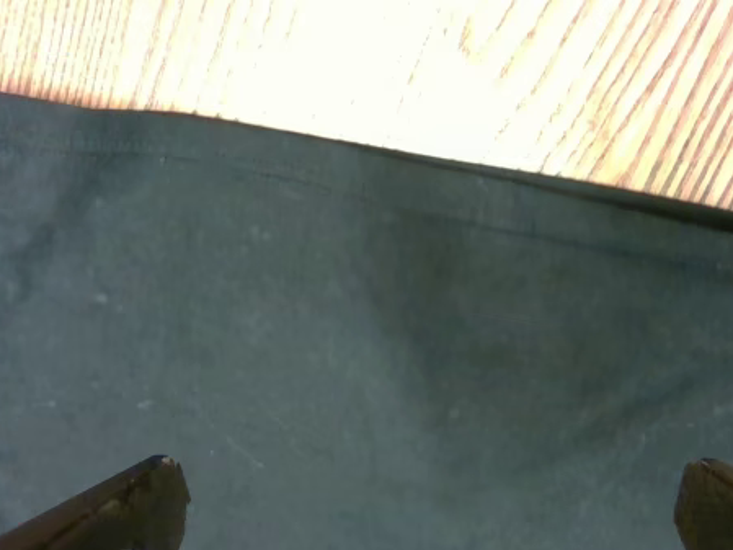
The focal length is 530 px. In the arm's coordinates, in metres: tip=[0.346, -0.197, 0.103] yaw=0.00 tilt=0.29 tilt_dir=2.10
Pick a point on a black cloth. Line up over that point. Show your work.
Black cloth: at (433, 350)
Spot straight below the gripper: (476, 333)
Gap right in the picture ≈ -0.016 m
Gap up in the picture ≈ -0.008 m
Picture right, in the arm's axes = (cos(yaw), sin(yaw)) = (cos(0.00), sin(0.00)) = (1.000, 0.000)
Picture up, in the arm's axes = (-sin(yaw), cos(yaw)) = (0.000, 1.000)
Move = gap right × picture right + gap up × picture up = -0.016 × (1.000, 0.000) + (-0.008) × (0.000, 1.000) = (-0.016, -0.008) m
Goal = tip + move = (0.346, -0.197) + (-0.016, -0.008) = (0.330, -0.205) m
Length of the move = √((-0.016)² + (-0.008)²) = 0.018 m
Lined up already (within 0.02 m)? 0.018 < 0.02, so yes
